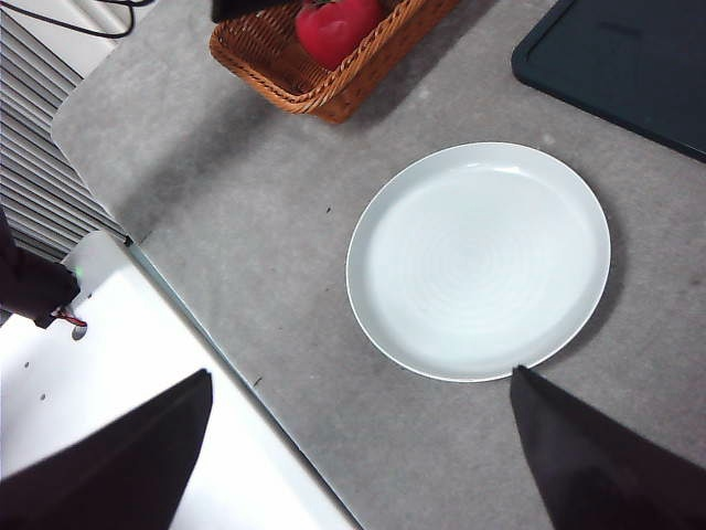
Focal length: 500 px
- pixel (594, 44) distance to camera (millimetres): 400
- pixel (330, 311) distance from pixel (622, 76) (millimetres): 288
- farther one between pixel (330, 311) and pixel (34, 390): pixel (34, 390)
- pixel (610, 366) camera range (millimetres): 308
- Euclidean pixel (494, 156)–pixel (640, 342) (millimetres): 168
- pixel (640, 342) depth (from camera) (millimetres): 306
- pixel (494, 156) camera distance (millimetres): 385
